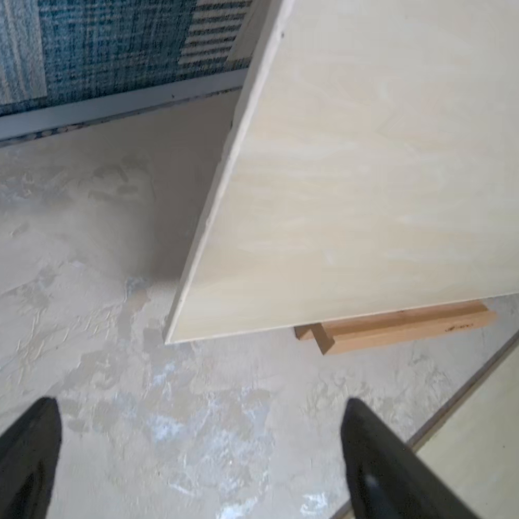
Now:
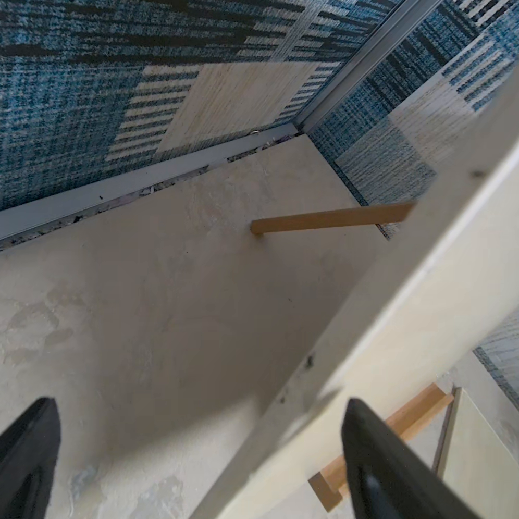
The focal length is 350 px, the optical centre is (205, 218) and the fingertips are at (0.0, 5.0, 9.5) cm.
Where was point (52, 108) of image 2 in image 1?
[129, 5]
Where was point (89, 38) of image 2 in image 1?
out of view
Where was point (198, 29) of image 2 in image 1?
out of view
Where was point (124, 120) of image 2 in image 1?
[193, 22]
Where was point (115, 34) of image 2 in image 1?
out of view
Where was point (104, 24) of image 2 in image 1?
out of view
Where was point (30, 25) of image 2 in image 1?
out of view
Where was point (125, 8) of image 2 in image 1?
out of view
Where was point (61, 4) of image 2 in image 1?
out of view
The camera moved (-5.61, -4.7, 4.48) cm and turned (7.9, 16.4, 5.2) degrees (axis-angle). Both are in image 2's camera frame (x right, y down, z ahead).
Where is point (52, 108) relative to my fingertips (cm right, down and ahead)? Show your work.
In image 1: (129, 5)
Lens distortion: small, but non-square pixels can throw off triangulation
Depth by eye ≈ 23.4 cm
Right of the camera ≈ -10.2 cm
Down from the camera ≈ -6.9 cm
From the fingertips = (right, down, depth) - fingertips = (-10.2, -6.9, 23.4) - (0.0, 5.0, 9.5) = (-10.2, -11.9, 13.9) cm
Would the fingertips close on that exact spot? no
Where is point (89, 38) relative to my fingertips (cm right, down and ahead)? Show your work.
In image 1: out of view, so can't triangulate
Depth by eye ≈ 20.9 cm
Right of the camera ≈ -6.9 cm
Down from the camera ≈ -10.1 cm
From the fingertips = (right, down, depth) - fingertips = (-6.9, -10.1, 20.9) - (0.0, 5.0, 9.5) = (-6.9, -15.1, 11.4) cm
Would the fingertips close on that exact spot? no
